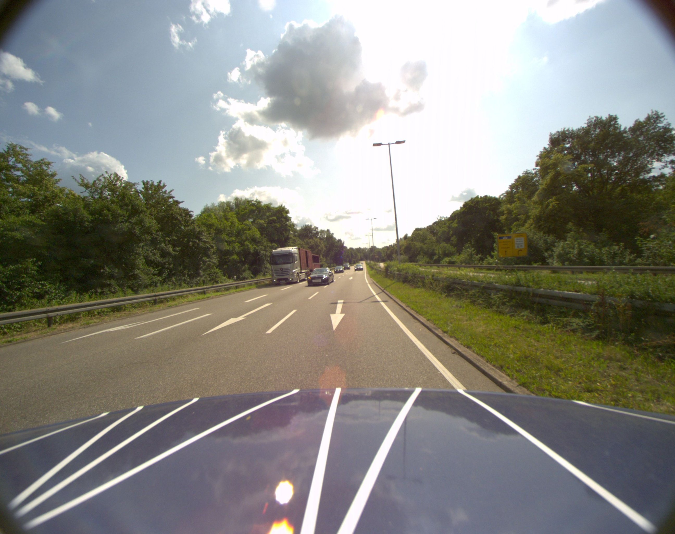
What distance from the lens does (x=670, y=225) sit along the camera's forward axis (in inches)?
547

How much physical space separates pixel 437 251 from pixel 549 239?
3262 cm

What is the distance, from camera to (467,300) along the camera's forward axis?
725 centimetres

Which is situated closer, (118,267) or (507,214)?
(118,267)

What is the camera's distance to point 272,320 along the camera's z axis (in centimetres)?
769

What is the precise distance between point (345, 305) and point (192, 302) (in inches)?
364

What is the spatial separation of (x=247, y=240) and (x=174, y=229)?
13.1 m

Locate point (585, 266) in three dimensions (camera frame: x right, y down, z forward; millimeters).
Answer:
(18075, -213, 17356)

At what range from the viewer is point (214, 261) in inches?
875

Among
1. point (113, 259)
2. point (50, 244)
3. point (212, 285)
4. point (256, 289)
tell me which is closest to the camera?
point (50, 244)

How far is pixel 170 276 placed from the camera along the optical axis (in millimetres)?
16984

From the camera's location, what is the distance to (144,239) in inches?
616

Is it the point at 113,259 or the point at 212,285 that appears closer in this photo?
the point at 113,259

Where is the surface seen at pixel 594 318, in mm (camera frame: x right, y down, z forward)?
(4005, 765, 3710)

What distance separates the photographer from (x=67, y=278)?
11.0 m

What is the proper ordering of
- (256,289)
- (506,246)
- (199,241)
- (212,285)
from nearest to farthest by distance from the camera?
(212,285)
(199,241)
(256,289)
(506,246)

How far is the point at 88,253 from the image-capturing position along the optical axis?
12.8m

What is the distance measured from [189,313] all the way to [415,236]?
78047mm

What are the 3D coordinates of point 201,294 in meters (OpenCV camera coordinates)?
(-9.44, 1.71, 16.25)

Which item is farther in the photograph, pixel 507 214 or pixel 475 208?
pixel 475 208

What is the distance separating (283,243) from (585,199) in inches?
1730

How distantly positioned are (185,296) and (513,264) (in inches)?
1051

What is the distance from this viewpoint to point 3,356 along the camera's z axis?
579cm
